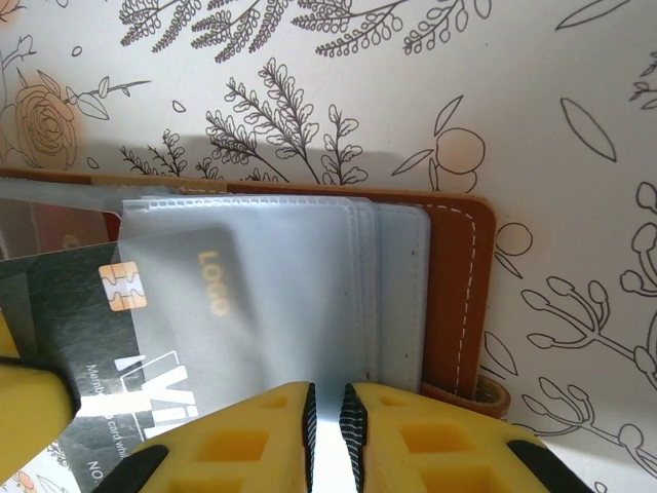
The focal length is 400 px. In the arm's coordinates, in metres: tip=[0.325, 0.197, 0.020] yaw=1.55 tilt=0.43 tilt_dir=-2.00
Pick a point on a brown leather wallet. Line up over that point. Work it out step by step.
Brown leather wallet: at (452, 278)
Spot straight below the gripper: (336, 398)
Gap right in the image ≈ 0.023 m
Gap up in the image ≈ 0.031 m
Image right, in the arm's axes = (cos(yaw), sin(yaw)) = (cos(1.55), sin(1.55)) = (0.021, 1.000)
Image up, in the arm's axes = (-sin(yaw), cos(yaw)) = (-1.000, 0.021)
Move = gap right × image right + gap up × image up = 0.023 × (0.021, 1.000) + 0.031 × (-1.000, 0.021) = (-0.031, 0.024) m
Goal = tip + move = (0.325, 0.197) + (-0.031, 0.024) = (0.294, 0.221) m
Length of the move = √((-0.031)² + 0.024²) = 0.039 m
Lined up before moving (within 0.02 m)? 0.039 ≥ 0.02, so no
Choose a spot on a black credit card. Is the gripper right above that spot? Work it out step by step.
Black credit card: at (98, 329)
Spot straight below the gripper: (336, 398)
Gap right in the image ≈ -0.051 m
Gap up in the image ≈ 0.018 m
Image right, in the arm's axes = (cos(yaw), sin(yaw)) = (cos(1.55), sin(1.55)) = (0.021, 1.000)
Image up, in the arm's axes = (-sin(yaw), cos(yaw)) = (-1.000, 0.021)
Move = gap right × image right + gap up × image up = -0.051 × (0.021, 1.000) + 0.018 × (-1.000, 0.021) = (-0.019, -0.051) m
Goal = tip + move = (0.325, 0.197) + (-0.019, -0.051) = (0.306, 0.146) m
Length of the move = √((-0.019)² + (-0.051)²) = 0.054 m
Lined up (within 0.02 m)? 0.054 ≥ 0.02, so no
